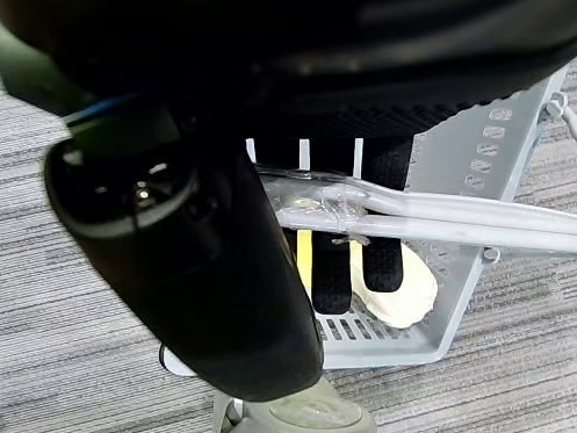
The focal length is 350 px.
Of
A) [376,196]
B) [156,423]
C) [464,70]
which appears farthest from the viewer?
[156,423]

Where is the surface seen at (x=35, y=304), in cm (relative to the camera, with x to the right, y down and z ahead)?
(-37.8, 13.3, 53.5)

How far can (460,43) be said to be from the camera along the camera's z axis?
2.16 inches

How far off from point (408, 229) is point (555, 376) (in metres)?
0.62

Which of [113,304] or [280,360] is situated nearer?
[280,360]

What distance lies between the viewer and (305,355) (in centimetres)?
8.5

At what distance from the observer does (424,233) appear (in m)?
0.11

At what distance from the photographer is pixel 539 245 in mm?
116

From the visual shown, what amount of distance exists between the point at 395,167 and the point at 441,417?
0.55 meters

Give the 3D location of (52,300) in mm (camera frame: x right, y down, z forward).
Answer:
(-353, 127, 537)

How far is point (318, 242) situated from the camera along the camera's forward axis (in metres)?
0.12

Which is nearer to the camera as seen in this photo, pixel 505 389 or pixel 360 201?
pixel 360 201

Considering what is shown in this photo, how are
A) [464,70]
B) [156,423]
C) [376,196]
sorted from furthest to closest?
[156,423], [376,196], [464,70]

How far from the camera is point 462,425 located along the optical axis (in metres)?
0.51

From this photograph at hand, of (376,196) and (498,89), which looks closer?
(498,89)

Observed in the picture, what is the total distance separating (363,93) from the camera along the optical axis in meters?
0.06

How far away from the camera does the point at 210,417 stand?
50.7cm

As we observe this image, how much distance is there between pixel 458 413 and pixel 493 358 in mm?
105

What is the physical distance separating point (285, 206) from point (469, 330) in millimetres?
548

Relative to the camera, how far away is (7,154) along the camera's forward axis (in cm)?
57.5

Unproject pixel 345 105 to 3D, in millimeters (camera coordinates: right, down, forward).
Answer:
(10, -20, 65)

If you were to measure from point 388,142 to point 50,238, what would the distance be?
59.5 centimetres

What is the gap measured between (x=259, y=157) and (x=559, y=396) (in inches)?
26.47
